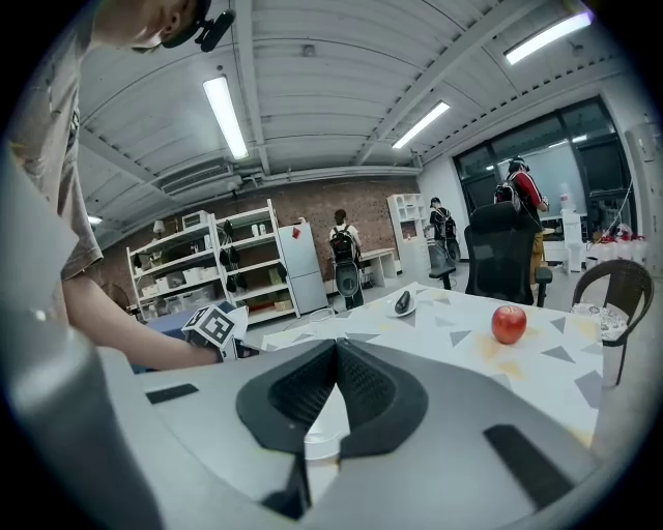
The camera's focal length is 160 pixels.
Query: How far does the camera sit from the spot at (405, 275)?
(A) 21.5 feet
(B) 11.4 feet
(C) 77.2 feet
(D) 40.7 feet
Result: (B)
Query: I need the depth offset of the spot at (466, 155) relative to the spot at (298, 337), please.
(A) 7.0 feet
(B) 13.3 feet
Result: (A)
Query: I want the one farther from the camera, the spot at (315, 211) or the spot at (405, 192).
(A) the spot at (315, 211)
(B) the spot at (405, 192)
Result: (B)
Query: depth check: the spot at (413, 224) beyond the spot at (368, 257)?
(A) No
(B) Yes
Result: (B)
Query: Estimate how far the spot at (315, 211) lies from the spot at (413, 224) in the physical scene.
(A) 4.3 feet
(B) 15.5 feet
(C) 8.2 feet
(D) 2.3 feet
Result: (C)
